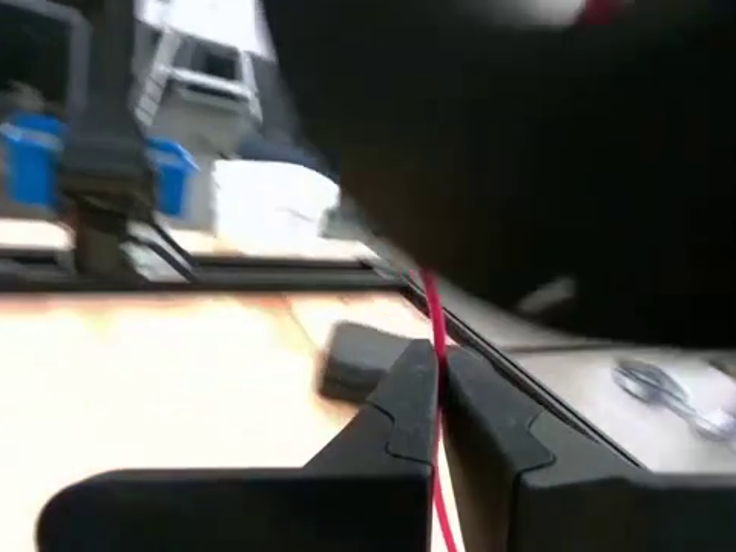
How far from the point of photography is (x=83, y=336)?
42.5cm

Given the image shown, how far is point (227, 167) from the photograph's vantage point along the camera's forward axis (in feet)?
5.399

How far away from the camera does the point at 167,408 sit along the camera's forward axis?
0.371m

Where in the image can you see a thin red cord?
(436, 319)

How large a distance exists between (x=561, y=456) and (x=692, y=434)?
2441 mm

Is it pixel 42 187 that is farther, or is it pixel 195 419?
pixel 42 187

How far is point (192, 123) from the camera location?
143.36 inches

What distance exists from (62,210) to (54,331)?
0.116m

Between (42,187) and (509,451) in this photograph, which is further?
(42,187)

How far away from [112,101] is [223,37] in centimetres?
383.7

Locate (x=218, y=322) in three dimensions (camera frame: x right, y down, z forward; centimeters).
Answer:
(-14.7, 4.6, 49.7)

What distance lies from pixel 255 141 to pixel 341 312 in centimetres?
215.7

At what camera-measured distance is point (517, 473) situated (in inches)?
2.32

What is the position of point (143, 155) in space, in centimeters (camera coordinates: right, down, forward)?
(-20.0, -10.8, 45.2)

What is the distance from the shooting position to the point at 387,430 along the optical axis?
6.6cm

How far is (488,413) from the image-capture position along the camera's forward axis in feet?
0.237

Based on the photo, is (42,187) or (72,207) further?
(42,187)

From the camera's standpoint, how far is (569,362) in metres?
2.372
